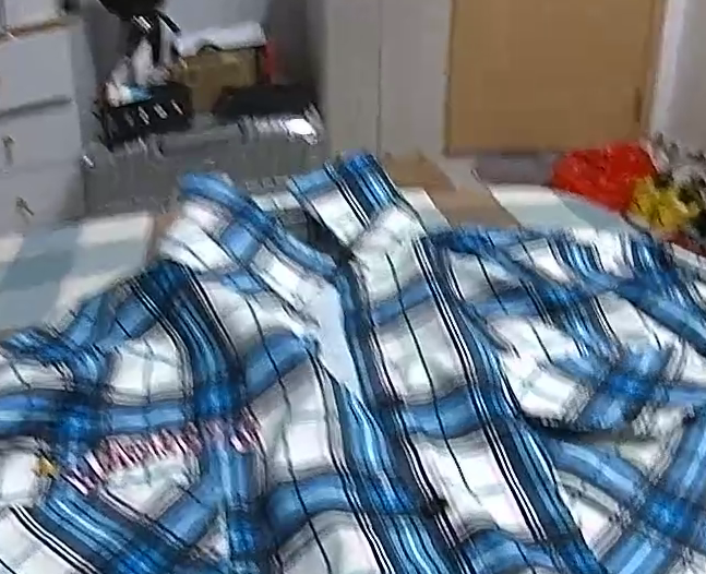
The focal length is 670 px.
camera depth of the point at <344, 344>: 39.7cm
Distance (the point at <590, 13>, the point at <344, 344>): 190.7cm
3D dist the point at <133, 401> to the point at <74, 123>: 114.5cm
the point at <492, 10> distance from lens: 185.8cm
